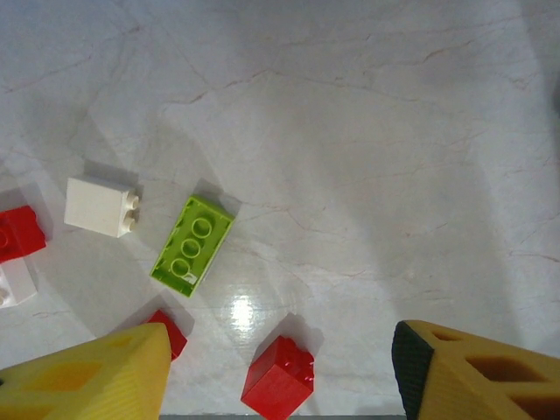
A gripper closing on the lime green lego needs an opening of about 3.2 cm.
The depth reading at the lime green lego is 22.2 cm.
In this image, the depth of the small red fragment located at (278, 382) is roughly 21.7 cm.
